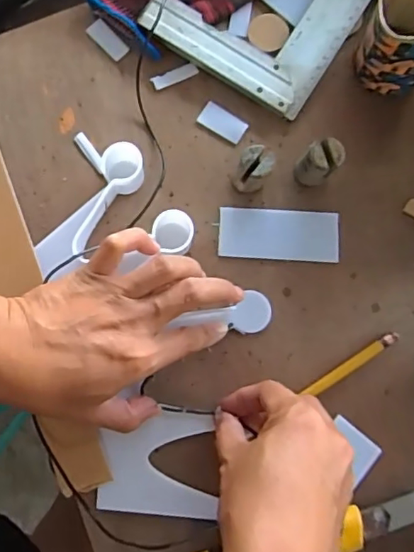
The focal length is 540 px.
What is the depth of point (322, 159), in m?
0.399
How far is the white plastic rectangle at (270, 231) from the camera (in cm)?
42.7
